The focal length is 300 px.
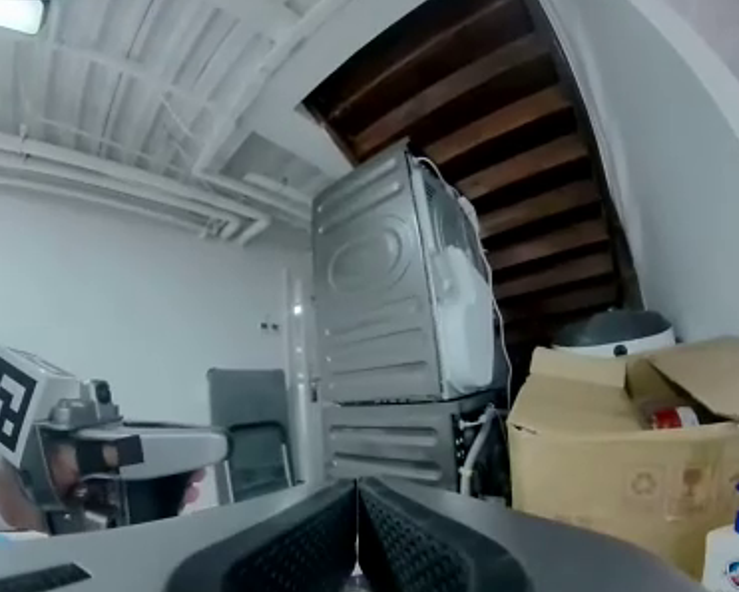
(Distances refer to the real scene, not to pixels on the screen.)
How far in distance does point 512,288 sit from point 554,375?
4.839 ft

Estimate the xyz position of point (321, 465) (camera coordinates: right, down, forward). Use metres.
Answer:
(-0.411, 1.434, 2.302)

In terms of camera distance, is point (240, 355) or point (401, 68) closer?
point (401, 68)

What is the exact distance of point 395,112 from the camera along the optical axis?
1554 mm

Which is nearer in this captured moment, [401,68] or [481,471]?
[481,471]

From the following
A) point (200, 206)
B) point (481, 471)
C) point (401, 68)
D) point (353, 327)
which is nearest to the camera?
point (481, 471)

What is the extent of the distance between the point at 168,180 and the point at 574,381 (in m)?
2.299

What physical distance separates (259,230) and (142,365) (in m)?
1.314

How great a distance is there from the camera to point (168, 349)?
183.4 cm

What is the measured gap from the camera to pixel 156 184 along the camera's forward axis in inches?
64.25

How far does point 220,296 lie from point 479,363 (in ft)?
6.766

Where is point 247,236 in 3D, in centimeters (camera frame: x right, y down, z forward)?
(-98.2, -49.6, 234.6)

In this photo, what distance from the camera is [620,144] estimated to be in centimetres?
121.7

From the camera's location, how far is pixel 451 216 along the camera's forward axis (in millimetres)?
1040

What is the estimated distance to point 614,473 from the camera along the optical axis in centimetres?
27.4

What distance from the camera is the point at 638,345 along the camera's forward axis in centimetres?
86.8

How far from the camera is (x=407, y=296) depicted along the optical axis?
862 millimetres

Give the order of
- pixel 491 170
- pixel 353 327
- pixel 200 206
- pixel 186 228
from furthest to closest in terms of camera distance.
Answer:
pixel 186 228
pixel 200 206
pixel 491 170
pixel 353 327

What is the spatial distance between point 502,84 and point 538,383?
142.2cm

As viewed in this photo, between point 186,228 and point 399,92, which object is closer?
point 399,92

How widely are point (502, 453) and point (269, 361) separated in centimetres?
200.6

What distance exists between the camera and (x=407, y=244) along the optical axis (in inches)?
35.16

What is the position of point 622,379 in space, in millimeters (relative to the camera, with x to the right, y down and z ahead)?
(660, 204, 627)
